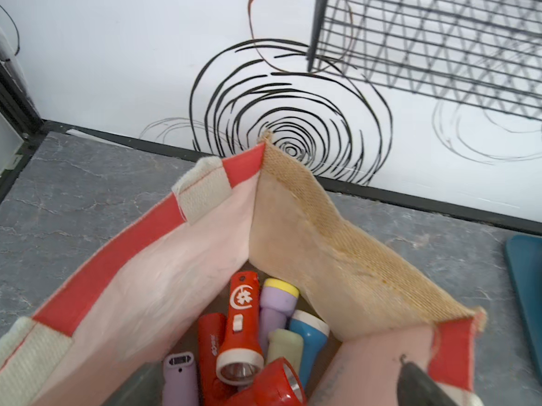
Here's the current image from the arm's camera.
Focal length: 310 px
Need to move the gripper toward the white lid at (299, 314) — which way sideways should it go?
(a) left (b) right
Answer: b
In this photo, which way must the white lid at (299, 314) travel vertically to reach the red flashlight at (271, 403): up or down?
(a) up (b) down
Answer: b
